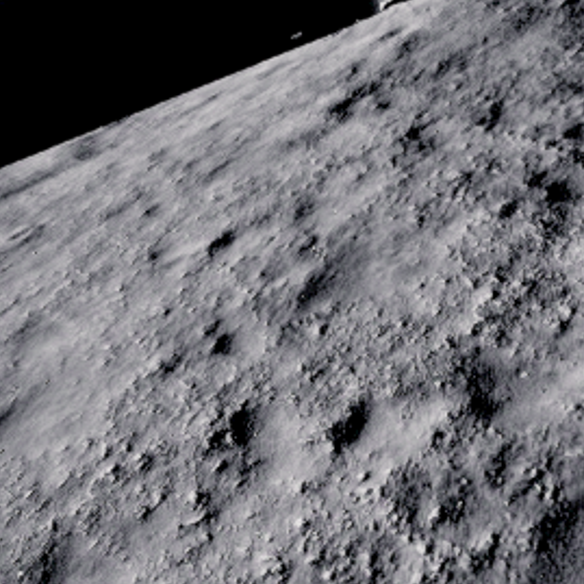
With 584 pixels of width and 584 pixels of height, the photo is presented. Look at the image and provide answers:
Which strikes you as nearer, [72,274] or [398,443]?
[398,443]

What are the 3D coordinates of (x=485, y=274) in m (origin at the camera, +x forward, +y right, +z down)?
(7.57, 1.93, -0.14)

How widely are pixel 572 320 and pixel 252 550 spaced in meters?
3.56

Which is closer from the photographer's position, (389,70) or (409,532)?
(409,532)

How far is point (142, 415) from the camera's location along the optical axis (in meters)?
7.07

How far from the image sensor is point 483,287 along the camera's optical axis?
7.40 m

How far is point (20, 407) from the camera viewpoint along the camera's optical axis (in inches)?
304

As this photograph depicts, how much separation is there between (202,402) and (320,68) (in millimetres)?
9323

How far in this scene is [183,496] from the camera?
6.05m

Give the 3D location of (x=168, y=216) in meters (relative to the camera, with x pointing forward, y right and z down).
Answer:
(10.75, -1.96, -1.15)

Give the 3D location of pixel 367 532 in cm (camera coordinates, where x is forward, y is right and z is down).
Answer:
(534, 56, 187)

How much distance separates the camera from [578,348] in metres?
6.41

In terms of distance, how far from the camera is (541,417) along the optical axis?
5884 millimetres

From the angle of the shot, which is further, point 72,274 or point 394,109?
point 394,109

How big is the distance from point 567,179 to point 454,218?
4.25 feet

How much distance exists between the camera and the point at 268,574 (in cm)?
522

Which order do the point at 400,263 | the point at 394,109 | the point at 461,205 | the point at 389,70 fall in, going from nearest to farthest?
the point at 400,263 → the point at 461,205 → the point at 394,109 → the point at 389,70

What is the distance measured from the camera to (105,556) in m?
5.68

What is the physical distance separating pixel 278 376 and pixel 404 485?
1886 millimetres

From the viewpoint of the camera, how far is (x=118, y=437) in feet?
22.6

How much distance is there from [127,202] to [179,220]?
1.57 metres

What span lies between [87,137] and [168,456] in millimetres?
11211

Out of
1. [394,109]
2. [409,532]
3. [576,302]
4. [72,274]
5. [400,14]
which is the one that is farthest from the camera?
[400,14]
